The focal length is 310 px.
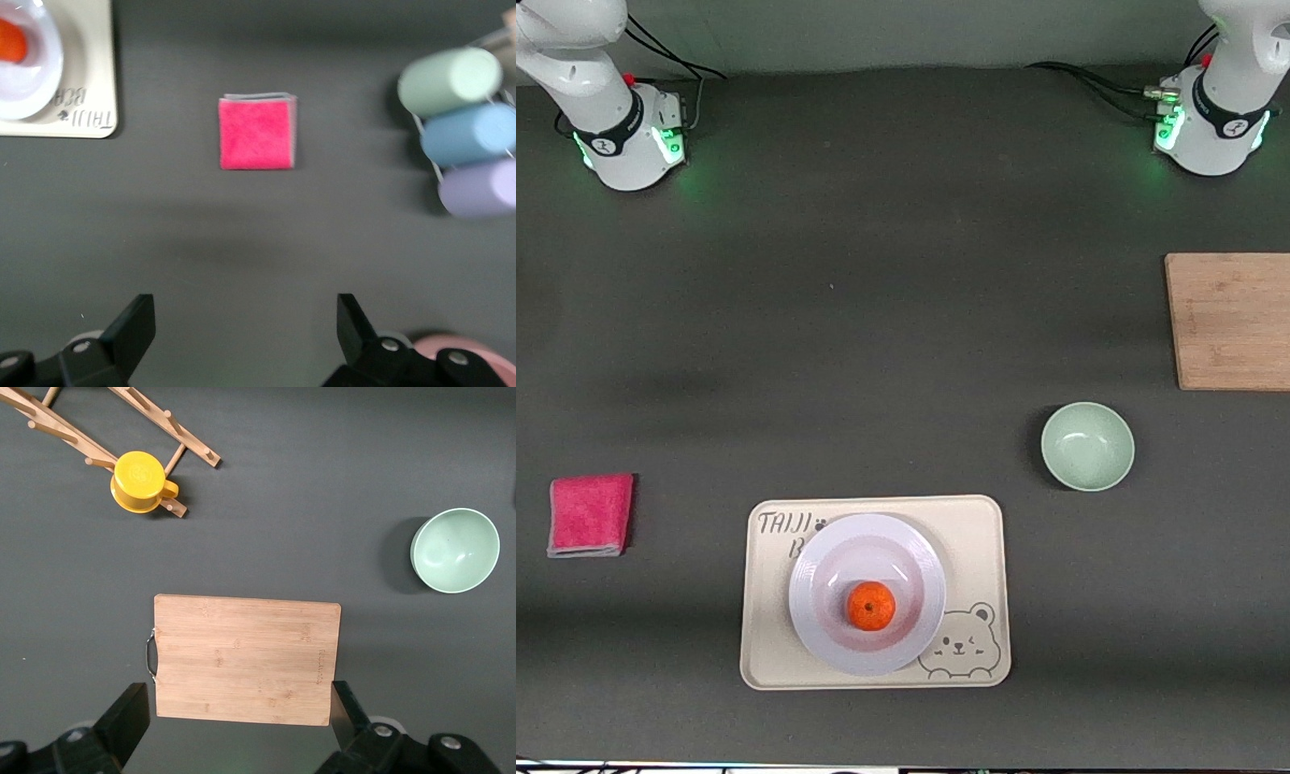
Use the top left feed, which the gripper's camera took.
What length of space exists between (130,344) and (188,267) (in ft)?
1.576

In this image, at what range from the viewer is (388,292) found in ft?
1.802

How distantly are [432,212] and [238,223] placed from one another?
1.082ft

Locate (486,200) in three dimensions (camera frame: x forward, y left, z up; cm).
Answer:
(36.5, -26.7, -0.7)

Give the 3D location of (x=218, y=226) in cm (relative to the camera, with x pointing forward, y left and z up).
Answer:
(56.8, 7.7, -5.9)

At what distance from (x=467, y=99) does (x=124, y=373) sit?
1.308ft

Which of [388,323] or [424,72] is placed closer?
[424,72]

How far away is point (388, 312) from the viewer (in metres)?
0.556

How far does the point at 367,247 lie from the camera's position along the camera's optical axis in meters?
0.539

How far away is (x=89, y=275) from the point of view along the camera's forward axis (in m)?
0.622

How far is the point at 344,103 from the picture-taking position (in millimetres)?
500

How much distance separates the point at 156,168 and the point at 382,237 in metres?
0.415

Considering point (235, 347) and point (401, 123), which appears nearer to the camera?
point (401, 123)

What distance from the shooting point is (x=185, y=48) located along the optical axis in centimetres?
51.4

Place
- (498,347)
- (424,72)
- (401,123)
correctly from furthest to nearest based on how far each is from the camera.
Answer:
(498,347), (401,123), (424,72)

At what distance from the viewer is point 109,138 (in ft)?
1.845

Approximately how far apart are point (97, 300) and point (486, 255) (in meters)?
0.729

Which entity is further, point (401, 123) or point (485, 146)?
point (401, 123)

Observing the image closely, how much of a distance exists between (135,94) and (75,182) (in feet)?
0.672

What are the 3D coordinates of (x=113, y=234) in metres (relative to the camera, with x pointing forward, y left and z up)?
(0.599, 0.282, -0.078)

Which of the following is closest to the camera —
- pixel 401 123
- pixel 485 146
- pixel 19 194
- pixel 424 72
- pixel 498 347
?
pixel 485 146

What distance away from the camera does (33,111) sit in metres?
0.565

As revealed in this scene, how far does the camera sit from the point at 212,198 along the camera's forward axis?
1.835 ft
